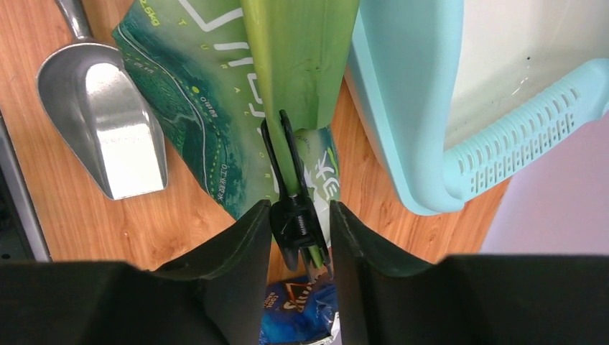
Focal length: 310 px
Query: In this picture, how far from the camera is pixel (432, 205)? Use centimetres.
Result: 34.5 cm
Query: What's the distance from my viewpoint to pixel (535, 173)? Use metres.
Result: 0.562 m
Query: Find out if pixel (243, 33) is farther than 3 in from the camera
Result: Yep
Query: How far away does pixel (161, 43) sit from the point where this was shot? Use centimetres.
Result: 14.8 cm
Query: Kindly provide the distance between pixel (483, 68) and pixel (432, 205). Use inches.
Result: 8.7 in
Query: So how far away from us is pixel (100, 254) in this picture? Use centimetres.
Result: 34.0 cm
